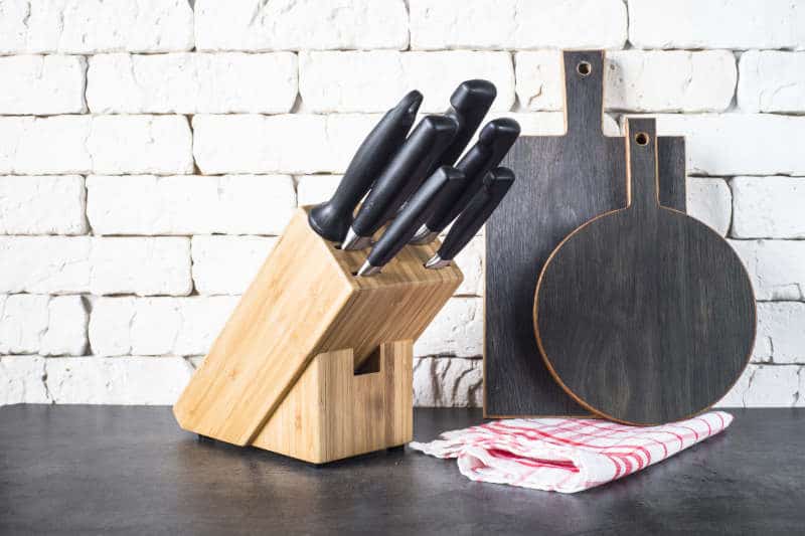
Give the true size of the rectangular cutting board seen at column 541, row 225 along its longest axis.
Approximately 34.9 cm.
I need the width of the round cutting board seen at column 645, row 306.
Approximately 19.5 cm.
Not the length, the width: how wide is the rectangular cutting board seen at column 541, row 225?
Approximately 17.5 cm.
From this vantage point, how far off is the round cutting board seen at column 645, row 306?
Approximately 116.4 cm.
